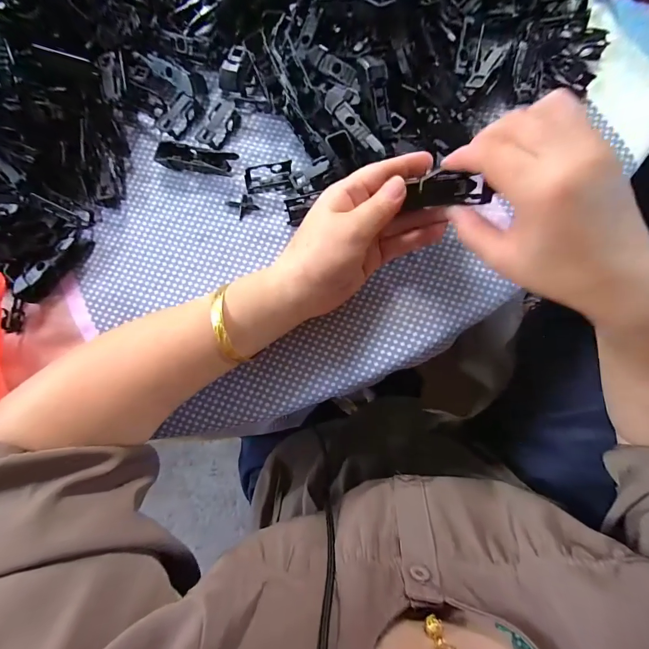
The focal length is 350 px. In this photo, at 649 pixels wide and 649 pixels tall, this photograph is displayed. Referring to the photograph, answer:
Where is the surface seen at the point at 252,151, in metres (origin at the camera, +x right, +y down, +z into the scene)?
(-0.060, -0.143, 0.287)

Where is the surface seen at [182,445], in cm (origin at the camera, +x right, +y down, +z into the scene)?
(-43.2, 36.6, 105.0)

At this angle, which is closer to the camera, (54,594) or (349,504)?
(54,594)

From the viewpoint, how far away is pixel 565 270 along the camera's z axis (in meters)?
0.184

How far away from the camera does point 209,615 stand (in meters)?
0.156

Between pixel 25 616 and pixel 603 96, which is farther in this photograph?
pixel 603 96

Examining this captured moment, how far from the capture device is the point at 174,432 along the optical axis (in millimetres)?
261

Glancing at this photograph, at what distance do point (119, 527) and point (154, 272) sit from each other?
0.180 meters

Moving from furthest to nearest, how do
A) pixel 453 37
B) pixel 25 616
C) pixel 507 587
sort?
1. pixel 453 37
2. pixel 507 587
3. pixel 25 616

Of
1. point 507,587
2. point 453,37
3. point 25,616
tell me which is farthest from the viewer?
point 453,37

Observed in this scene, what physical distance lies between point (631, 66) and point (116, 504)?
47.7 cm

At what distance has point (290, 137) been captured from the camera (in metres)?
0.288

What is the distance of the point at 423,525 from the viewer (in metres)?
0.257

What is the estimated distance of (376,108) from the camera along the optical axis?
252mm

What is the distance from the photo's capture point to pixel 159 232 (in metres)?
0.285

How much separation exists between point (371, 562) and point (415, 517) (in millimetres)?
51

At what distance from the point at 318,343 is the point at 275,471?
27.7 cm

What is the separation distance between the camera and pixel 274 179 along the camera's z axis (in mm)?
280

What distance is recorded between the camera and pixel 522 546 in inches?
9.16

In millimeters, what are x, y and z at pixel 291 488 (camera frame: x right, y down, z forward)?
(-44, 219, 462)

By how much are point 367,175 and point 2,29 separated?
0.939ft

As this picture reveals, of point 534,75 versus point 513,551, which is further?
point 534,75

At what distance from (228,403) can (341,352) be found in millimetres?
94
